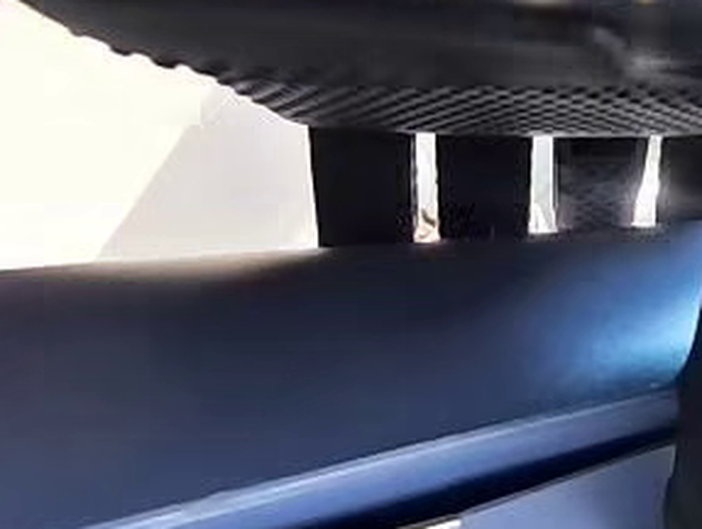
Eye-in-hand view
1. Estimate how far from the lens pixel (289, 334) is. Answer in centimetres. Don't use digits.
eight centimetres
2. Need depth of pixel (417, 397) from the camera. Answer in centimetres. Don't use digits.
seven centimetres
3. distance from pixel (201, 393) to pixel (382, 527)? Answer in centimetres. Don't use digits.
two centimetres
